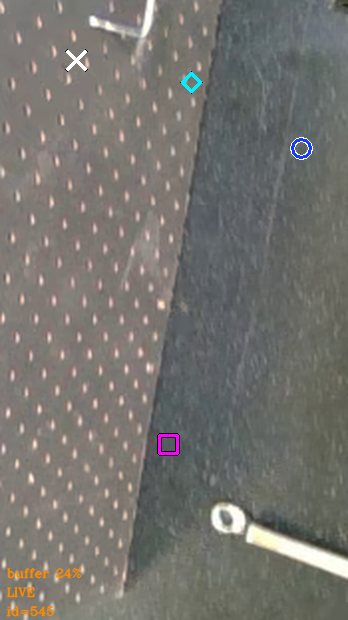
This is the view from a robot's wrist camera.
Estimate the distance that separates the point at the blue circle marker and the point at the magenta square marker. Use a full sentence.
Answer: Measured point to point, the point at the blue circle marker and the point at the magenta square marker are 0.250 m apart.
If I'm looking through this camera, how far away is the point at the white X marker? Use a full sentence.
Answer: The camera is separated from the point at the white X marker by 0.412 m.
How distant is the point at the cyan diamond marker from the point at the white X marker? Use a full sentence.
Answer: The vector from the point at the white X marker to the point at the cyan diamond marker has a length of 0.108 m.
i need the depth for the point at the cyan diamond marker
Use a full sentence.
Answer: Along the camera's viewing axis, the point at the cyan diamond marker is 0.489 m out.
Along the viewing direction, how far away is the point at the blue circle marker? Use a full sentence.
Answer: The camera's distance to the point at the blue circle marker comes out to 0.462 m.
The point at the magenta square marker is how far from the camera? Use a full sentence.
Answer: The point at the magenta square marker has a depth from the camera of 0.524 m.
